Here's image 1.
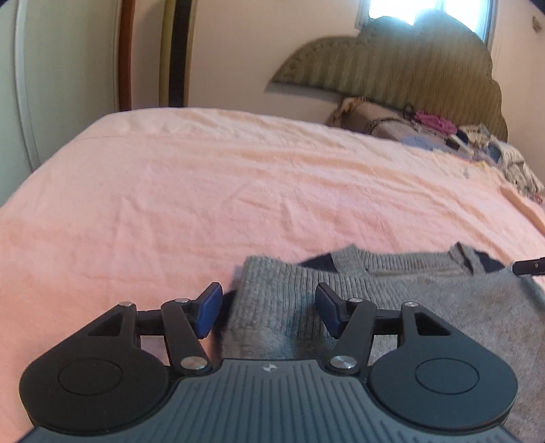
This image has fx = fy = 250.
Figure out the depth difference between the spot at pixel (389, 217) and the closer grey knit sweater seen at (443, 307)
approx. 101 millimetres
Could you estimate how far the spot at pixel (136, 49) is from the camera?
approx. 867 millimetres
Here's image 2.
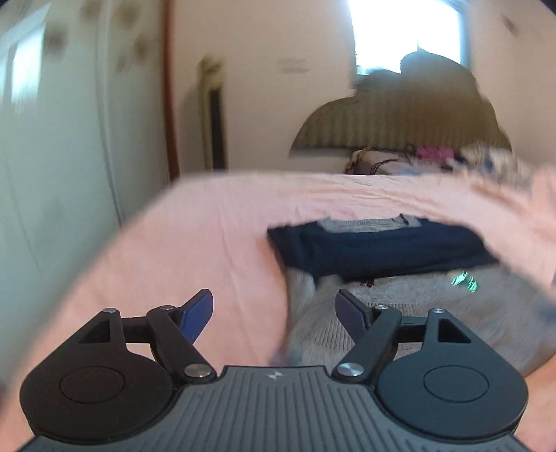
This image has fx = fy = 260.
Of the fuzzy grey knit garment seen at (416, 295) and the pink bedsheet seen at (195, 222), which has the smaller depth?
the fuzzy grey knit garment
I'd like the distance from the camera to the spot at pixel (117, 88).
approx. 770 millimetres
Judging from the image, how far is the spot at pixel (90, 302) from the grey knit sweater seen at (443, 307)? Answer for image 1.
approx. 271 millimetres
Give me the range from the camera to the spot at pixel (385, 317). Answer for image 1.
approx. 92 millimetres
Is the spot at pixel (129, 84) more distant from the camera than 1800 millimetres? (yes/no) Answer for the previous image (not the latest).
no
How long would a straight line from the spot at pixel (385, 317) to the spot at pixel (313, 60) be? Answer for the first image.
approx. 1243 millimetres
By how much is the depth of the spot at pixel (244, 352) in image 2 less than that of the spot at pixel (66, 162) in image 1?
35 millimetres
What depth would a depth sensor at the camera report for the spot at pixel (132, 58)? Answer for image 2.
approx. 843 millimetres
